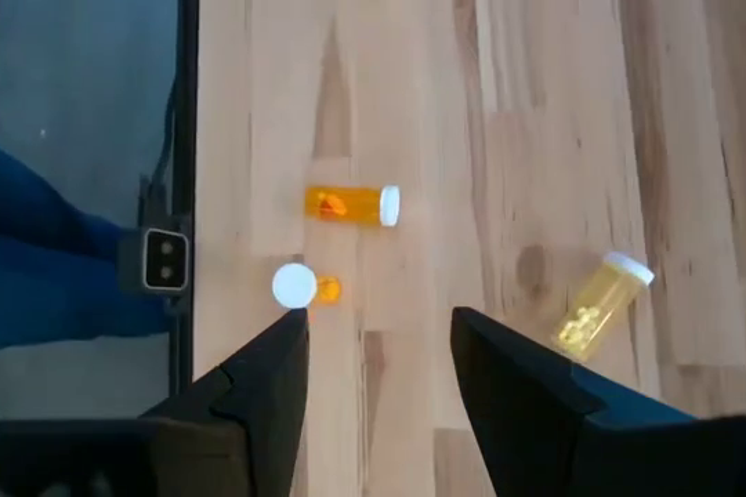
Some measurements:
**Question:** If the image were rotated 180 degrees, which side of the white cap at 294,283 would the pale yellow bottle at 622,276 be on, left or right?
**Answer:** left

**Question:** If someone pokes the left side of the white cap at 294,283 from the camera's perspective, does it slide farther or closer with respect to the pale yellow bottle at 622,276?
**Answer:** closer

